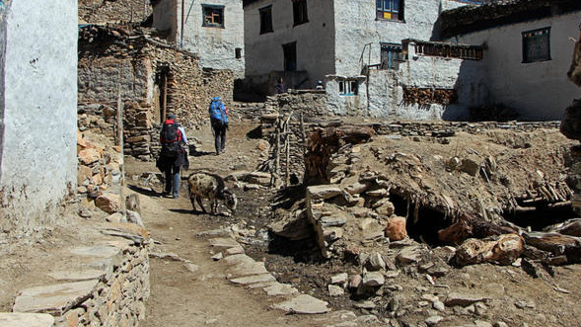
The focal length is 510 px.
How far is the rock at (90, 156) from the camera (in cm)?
729.1
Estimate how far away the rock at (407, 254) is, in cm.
744.9
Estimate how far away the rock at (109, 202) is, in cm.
669.1
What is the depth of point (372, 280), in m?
6.79
